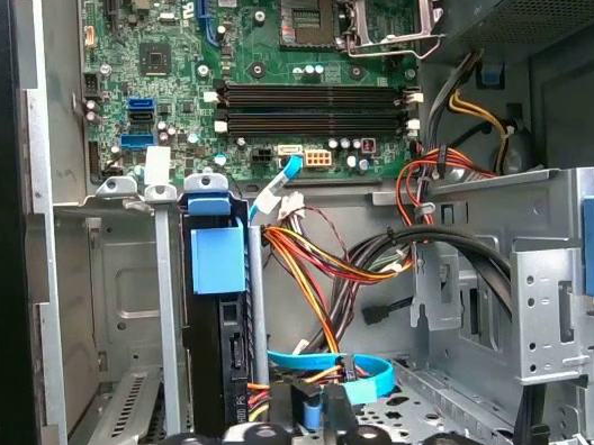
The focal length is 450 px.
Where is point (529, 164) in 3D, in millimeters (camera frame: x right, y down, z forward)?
(189, -47, 366)

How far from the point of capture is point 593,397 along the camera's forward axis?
20.9 cm

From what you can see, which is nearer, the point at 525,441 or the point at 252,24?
the point at 525,441

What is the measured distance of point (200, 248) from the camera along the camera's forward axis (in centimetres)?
17.6

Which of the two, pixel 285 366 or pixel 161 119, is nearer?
pixel 285 366

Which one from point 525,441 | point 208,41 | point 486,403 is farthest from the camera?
point 208,41

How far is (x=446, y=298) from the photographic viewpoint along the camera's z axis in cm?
30.4

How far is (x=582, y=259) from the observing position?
0.206 m

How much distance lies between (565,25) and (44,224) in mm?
337

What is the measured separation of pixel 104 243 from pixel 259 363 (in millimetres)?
178

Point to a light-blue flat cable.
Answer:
[370,369]

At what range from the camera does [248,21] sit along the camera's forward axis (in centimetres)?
32.0

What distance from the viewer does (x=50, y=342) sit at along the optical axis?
154 millimetres

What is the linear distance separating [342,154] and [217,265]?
182 millimetres

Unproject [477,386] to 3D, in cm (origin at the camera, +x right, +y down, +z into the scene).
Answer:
(11.8, 10.7, 29.0)

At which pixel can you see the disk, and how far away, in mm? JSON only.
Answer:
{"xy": [219, 342], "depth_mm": 182}

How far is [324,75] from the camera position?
33.0 cm

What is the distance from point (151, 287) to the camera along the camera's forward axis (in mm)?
318

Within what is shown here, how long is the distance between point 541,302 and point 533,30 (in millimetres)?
207
